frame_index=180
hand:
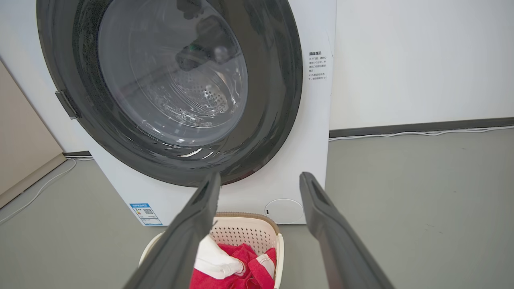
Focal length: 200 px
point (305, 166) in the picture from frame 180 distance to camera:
476 millimeters.
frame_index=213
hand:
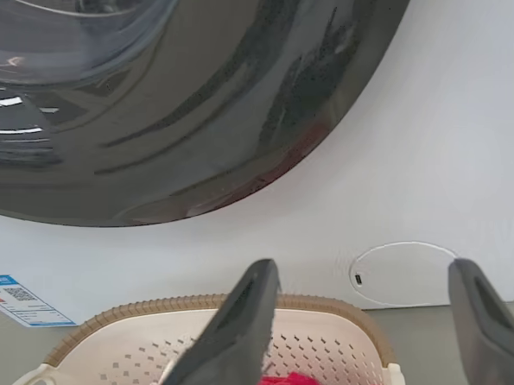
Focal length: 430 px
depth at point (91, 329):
411 millimeters.
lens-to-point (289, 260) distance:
434 millimeters.
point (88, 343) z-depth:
412 millimeters.
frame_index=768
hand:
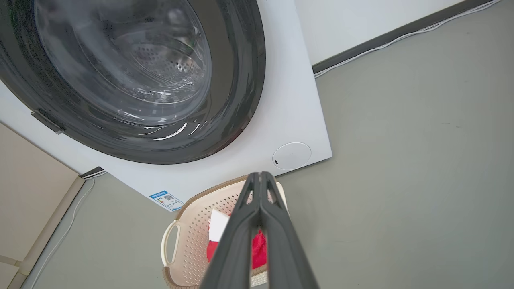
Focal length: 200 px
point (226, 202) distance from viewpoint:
534 millimeters.
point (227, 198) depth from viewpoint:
536 millimeters.
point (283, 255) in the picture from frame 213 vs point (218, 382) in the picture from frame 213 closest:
Point (218, 382) in the picture from frame 213.
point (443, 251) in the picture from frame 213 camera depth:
387 millimeters.
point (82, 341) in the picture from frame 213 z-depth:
411 millimeters.
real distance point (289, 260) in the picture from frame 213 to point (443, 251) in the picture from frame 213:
154 millimeters.
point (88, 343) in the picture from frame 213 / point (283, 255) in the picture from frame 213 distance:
190 millimeters.
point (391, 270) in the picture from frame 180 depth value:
483 millimeters.
